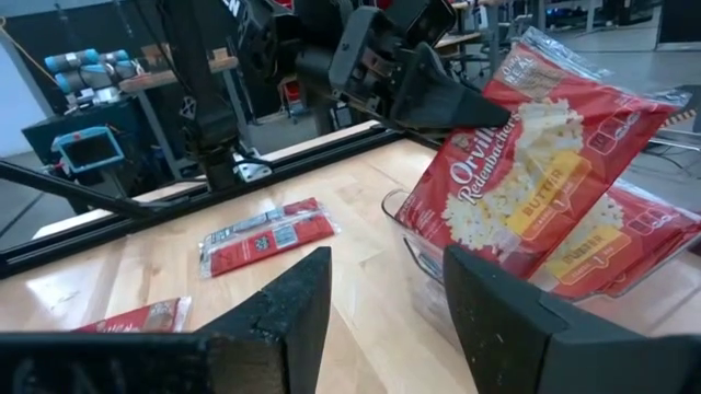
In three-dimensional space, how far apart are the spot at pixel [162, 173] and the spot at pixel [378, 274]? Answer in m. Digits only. 2.591
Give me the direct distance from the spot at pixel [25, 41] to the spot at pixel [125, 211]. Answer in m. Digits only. 4.441
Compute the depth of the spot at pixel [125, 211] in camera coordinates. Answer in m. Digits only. 0.559
